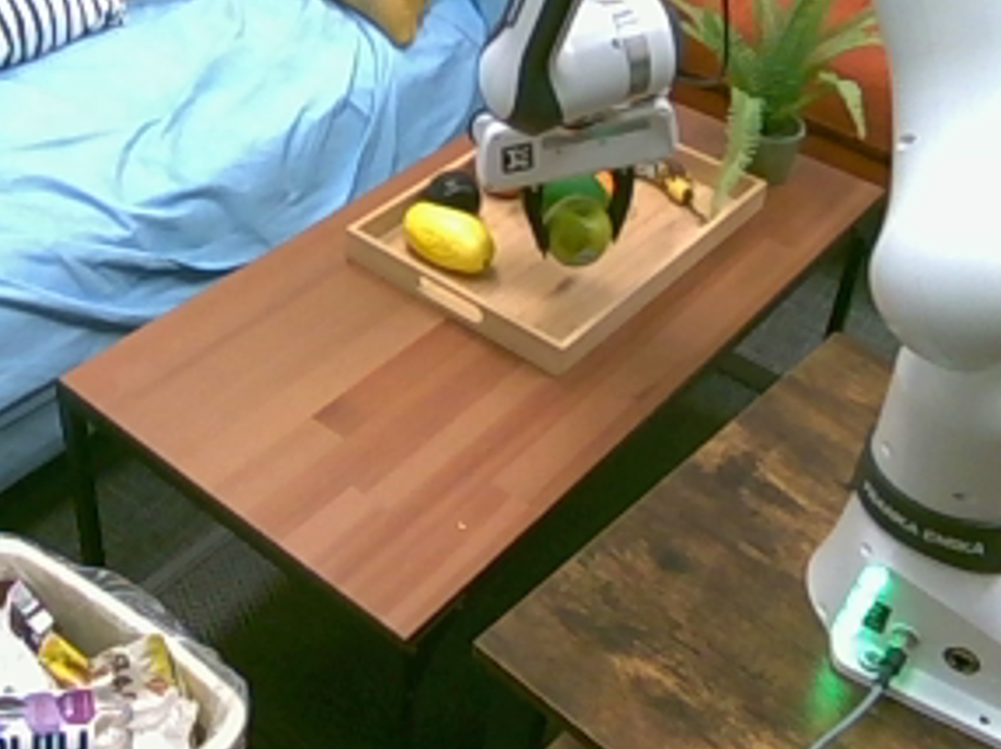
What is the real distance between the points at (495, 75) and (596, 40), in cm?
9.0
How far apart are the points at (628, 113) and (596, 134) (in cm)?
4.0
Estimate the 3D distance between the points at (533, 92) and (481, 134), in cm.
19.8
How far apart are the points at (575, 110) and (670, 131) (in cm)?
22.1
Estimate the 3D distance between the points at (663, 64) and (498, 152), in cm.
21.0
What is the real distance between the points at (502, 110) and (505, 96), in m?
0.017
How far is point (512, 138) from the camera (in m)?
1.351
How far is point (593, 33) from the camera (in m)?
1.182
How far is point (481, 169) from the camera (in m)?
1.368
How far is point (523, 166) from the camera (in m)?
1.370
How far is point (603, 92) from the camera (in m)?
1.186
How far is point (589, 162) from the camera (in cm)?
137.8
